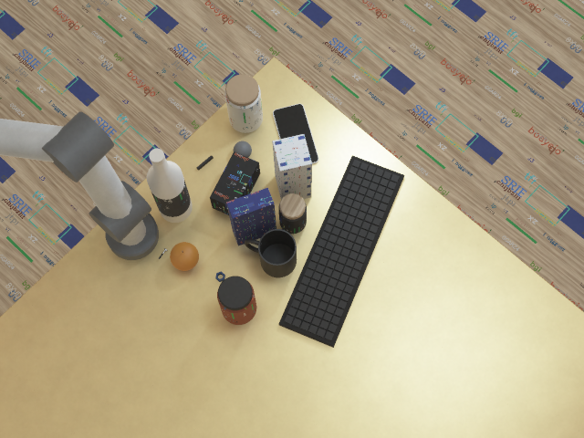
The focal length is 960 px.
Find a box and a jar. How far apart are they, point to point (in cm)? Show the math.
Box: pixel (293, 166), depth ≈ 202.6 cm
Jar: pixel (292, 213), depth ≈ 208.6 cm
Difference across the image ≈ 9.9 cm
Depth difference = 208.6 - 202.6 = 6.0 cm
Distance = √(difference across the image² + depth difference²) = √(9.9² + 6.0²) = 11.6 cm
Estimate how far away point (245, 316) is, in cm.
205.6
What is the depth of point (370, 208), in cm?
218.6
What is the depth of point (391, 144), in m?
3.04
